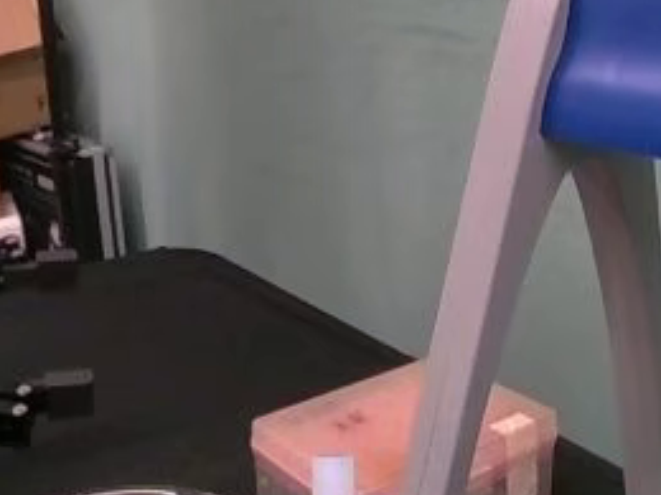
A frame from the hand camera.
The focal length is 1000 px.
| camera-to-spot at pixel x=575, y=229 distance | 0.900 metres |
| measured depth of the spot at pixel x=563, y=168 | 0.334 metres |
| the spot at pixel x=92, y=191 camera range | 1.726 metres |
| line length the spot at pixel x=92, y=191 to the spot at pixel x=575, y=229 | 1.043 metres |
